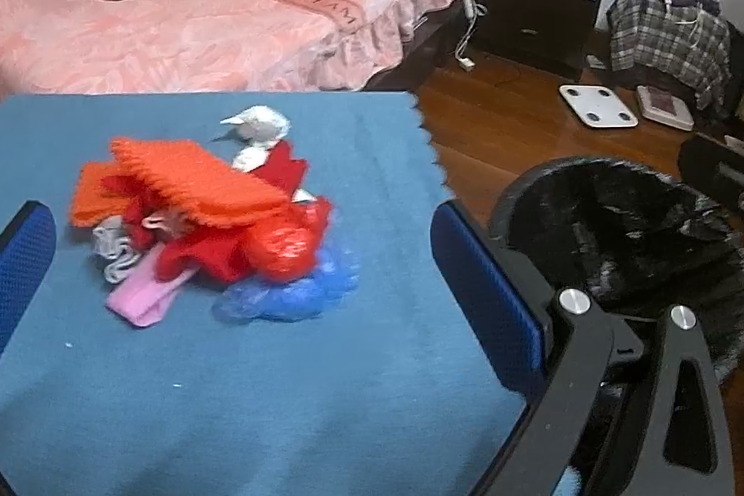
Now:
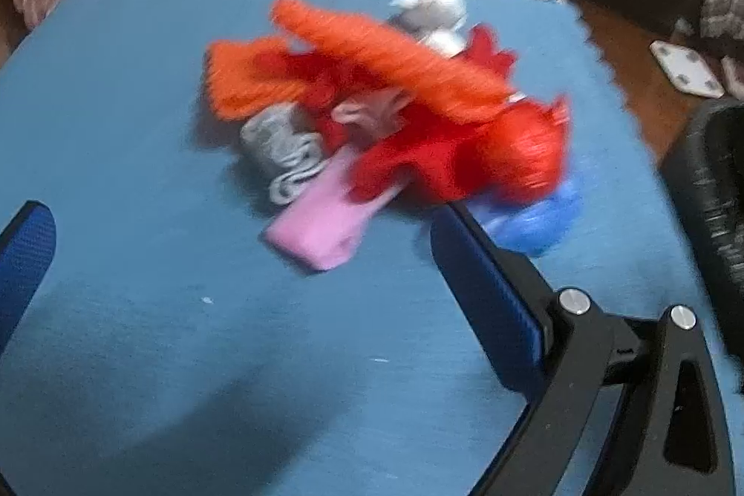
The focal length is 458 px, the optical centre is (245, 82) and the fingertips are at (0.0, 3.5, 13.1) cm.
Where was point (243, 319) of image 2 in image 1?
[88, 358]
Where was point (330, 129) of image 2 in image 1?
[142, 233]
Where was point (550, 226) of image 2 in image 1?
[315, 296]
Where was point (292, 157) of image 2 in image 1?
[113, 253]
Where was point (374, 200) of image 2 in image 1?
[173, 280]
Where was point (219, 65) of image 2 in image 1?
[83, 184]
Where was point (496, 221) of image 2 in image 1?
[260, 295]
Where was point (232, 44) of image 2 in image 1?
[96, 165]
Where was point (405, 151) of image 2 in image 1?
[191, 248]
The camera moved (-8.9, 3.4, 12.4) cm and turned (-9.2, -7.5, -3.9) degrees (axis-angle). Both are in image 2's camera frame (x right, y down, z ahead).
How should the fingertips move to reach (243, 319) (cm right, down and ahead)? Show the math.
In image 1: (88, 358)
Lens distortion: too large to triangulate
Depth by eye: about 20.9 cm
Right of the camera: about -0.1 cm
Down from the camera: about 12.0 cm
Offset = (right, down, depth) - fingertips = (-0.1, 12.0, 20.9) - (0.0, 3.5, 13.1) = (-0.1, 8.5, 7.8) cm
Would closing now pinch that exact spot? no
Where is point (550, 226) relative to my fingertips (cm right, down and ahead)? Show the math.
In image 1: (315, 296)
Lens distortion: too large to triangulate
Depth by eye: about 20.9 cm
Right of the camera: about 17.5 cm
Down from the camera: about 8.2 cm
Offset = (right, down, depth) - fingertips = (17.5, 8.2, 20.9) - (0.0, 3.5, 13.1) = (17.5, 4.7, 7.8) cm
Would closing now pinch that exact spot? no
